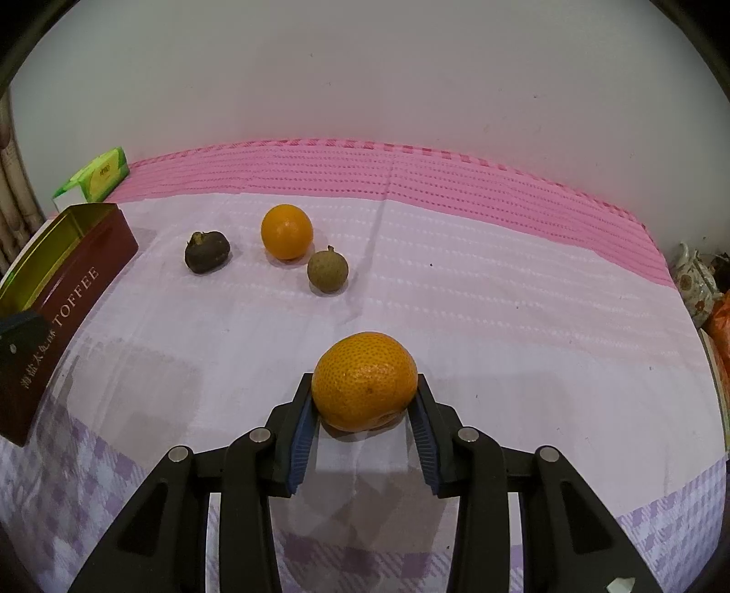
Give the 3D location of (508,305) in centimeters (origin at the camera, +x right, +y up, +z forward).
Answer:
(9.6, 0.3, 16.9)

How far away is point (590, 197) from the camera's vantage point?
29.9 centimetres

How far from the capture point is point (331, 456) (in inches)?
4.38

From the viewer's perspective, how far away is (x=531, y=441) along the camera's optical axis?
4.50 inches

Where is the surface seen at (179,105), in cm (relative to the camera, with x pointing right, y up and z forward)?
(-29.6, 33.0, 28.7)

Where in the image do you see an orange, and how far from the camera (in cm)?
(365,381), 9.2 cm

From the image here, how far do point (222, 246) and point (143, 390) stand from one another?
108 mm

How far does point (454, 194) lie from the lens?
258mm

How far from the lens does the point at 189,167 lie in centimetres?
30.6

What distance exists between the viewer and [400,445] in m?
0.116

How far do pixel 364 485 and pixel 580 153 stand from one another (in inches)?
18.29

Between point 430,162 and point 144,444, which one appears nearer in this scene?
point 144,444

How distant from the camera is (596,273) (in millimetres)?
199

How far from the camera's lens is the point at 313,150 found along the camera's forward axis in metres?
0.312

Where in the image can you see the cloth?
(502, 319)

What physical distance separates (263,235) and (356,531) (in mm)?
176

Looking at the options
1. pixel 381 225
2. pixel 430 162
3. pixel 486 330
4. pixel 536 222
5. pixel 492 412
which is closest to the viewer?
pixel 492 412

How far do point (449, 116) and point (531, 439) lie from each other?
1.184 feet

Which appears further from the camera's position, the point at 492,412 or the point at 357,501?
the point at 492,412
